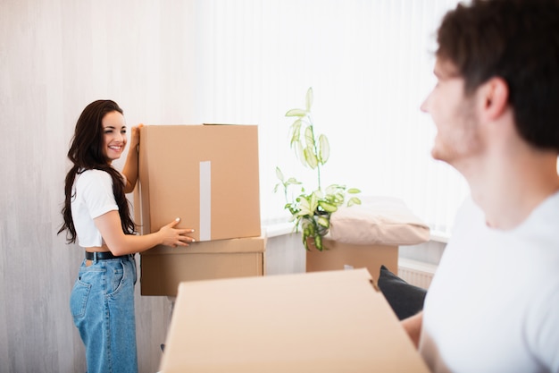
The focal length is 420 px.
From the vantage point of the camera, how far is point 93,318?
152 cm

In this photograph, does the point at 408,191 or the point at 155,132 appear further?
the point at 408,191

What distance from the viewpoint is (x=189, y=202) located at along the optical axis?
4.88 ft

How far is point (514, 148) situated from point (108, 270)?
138 cm

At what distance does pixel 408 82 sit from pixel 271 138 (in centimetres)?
85

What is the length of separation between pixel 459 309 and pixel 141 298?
178cm

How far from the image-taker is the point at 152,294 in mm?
1615

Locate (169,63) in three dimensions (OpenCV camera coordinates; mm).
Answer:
(-536, -598, 2027)

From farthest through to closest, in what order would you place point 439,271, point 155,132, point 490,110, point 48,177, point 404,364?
point 48,177
point 155,132
point 439,271
point 490,110
point 404,364

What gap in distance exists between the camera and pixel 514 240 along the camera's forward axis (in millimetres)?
620

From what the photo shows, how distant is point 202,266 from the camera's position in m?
1.59

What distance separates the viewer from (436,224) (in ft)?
7.87

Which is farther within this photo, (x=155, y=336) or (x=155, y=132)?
(x=155, y=336)

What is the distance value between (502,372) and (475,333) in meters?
0.06

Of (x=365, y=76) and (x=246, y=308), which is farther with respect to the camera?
(x=365, y=76)

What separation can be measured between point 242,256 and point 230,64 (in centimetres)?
110

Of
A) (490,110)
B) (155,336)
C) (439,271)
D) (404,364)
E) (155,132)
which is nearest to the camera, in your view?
(404,364)

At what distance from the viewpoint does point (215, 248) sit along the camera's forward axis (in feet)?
5.13

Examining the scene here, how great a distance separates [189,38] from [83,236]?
1098mm

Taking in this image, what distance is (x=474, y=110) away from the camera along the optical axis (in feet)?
2.13

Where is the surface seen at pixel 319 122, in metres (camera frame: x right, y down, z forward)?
(0.24, -0.39, 2.54)

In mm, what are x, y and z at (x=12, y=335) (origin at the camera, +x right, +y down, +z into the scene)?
(-1158, 648, 1813)

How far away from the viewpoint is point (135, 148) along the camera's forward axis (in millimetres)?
1686
